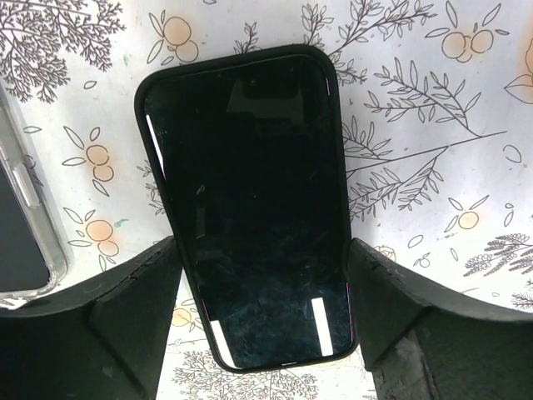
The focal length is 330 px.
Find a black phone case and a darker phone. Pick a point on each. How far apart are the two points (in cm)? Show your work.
Black phone case: pixel (230, 62), depth ≈ 12.0 cm
Darker phone: pixel (241, 131), depth ≈ 12.7 cm
Difference in the image plane ≈ 2.5 cm
Depth difference = 12.7 - 12.0 = 0.7 cm
Straight-line distance = sqrt(difference in the image plane^2 + depth difference^2) = sqrt(2.5^2 + 0.7^2) = 2.6 cm
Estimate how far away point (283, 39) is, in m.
0.122
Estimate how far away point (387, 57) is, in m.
0.124
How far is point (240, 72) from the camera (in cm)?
12.0
